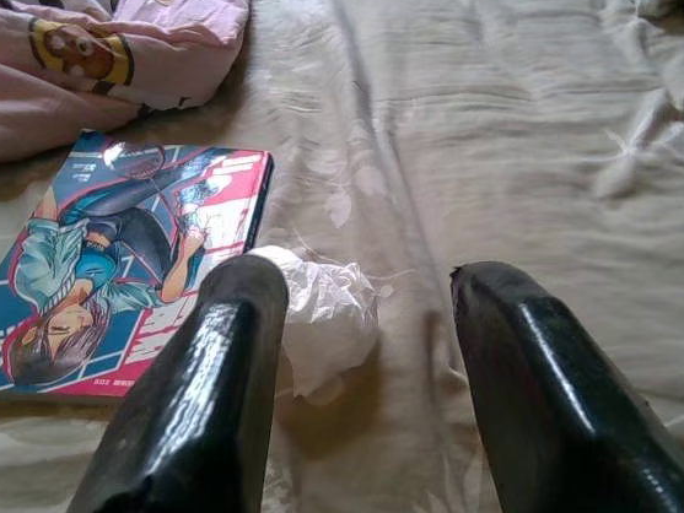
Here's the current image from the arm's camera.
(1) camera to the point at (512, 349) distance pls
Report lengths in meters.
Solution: 0.070 meters
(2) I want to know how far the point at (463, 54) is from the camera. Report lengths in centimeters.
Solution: 52.1 centimeters
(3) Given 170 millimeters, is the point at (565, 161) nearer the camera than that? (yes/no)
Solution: No
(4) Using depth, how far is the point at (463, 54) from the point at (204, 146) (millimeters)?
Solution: 292 millimeters
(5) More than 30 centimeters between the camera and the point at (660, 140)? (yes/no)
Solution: Yes
